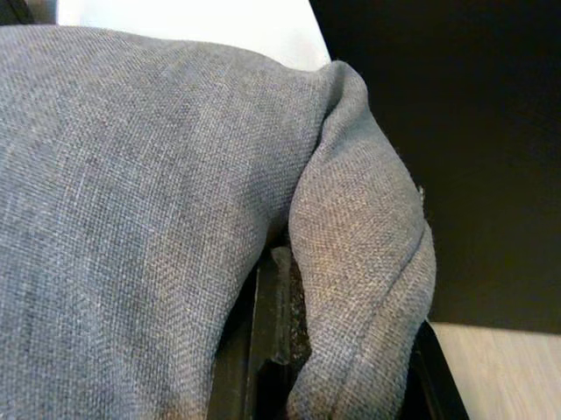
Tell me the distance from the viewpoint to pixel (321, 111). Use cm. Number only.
10.7

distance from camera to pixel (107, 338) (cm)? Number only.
6.5

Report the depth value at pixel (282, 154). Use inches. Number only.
3.7

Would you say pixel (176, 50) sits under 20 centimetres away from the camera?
yes

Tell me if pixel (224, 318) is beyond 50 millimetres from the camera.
yes

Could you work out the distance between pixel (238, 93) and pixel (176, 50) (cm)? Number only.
2.3

